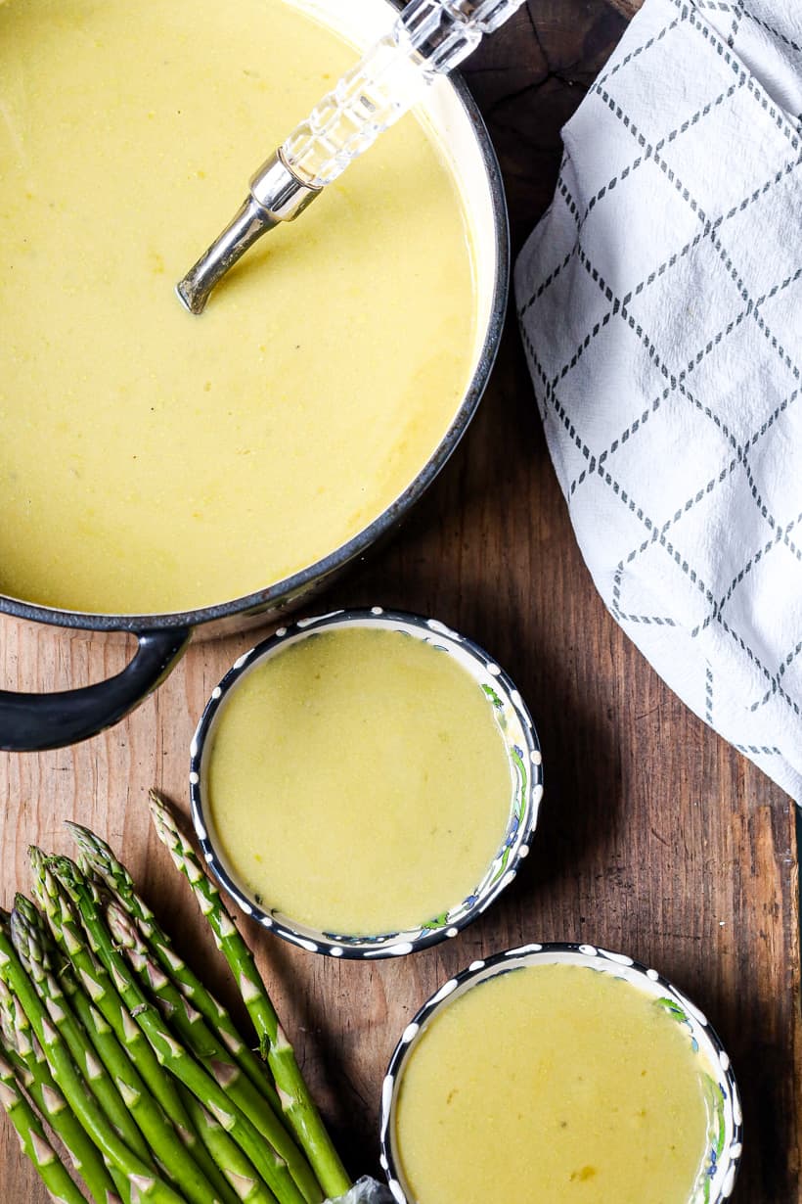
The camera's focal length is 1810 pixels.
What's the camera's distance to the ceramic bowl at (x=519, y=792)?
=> 65.8 centimeters.
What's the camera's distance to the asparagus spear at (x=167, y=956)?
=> 66.8 centimeters.
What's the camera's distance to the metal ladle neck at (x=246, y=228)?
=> 59.2 centimeters.
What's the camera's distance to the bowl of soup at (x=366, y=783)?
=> 66.2 centimeters.
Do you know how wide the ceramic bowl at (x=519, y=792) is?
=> 12.7 centimeters.
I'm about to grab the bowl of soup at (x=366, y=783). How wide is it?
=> 12.8 centimeters.
